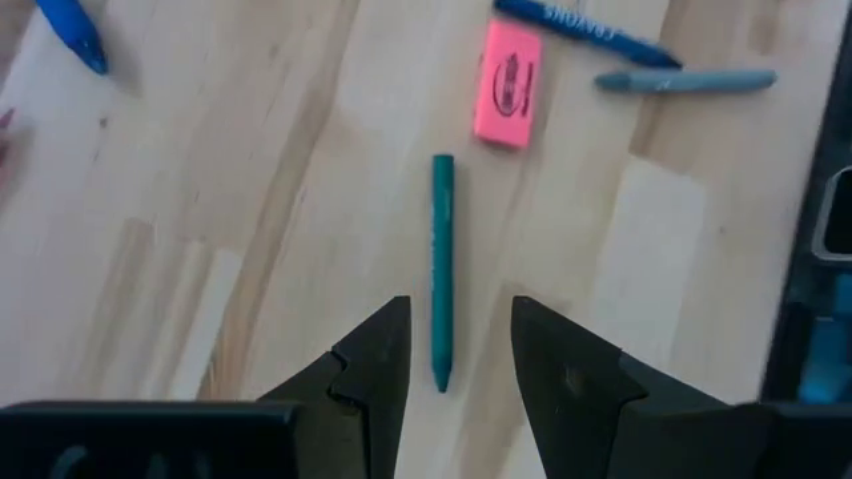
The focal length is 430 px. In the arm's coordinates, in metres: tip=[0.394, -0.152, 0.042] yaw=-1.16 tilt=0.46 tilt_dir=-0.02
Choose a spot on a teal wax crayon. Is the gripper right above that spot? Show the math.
Teal wax crayon: at (442, 270)
Going straight down, the gripper lands at: (427, 304)
Offset right in the image ≈ 0.005 m
Offset up in the image ≈ 0.012 m
Image right, in the arm's axes = (cos(yaw), sin(yaw)) = (cos(-1.16), sin(-1.16)) = (0.399, -0.917)
Image up, in the arm's axes = (-sin(yaw), cos(yaw)) = (0.917, 0.399)
Move = offset right × image right + offset up × image up = 0.005 × (0.399, -0.917) + 0.012 × (0.917, 0.399) = (0.013, 0.000) m
Target = tip + move = (0.394, -0.152) + (0.013, 0.000) = (0.407, -0.152) m
Distance to move = √(0.013² + 0.000²) = 0.013 m
Lined up (within 0.02 m)? 0.013 < 0.02, so yes
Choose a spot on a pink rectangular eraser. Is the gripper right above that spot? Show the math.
Pink rectangular eraser: at (507, 97)
Going straight down, the gripper lands at: (427, 304)
Offset right in the image ≈ 0.032 m
Offset up in the image ≈ 0.081 m
Image right, in the arm's axes = (cos(yaw), sin(yaw)) = (cos(-1.16), sin(-1.16)) = (0.399, -0.917)
Image up, in the arm's axes = (-sin(yaw), cos(yaw)) = (0.917, 0.399)
Move = offset right × image right + offset up × image up = 0.032 × (0.399, -0.917) + 0.081 × (0.917, 0.399) = (0.087, 0.003) m
Target = tip + move = (0.394, -0.152) + (0.087, 0.003) = (0.481, -0.149) m
Distance to move = √(0.087² + 0.003²) = 0.087 m
Lined up (within 0.02 m)? 0.087 ≥ 0.02, so no
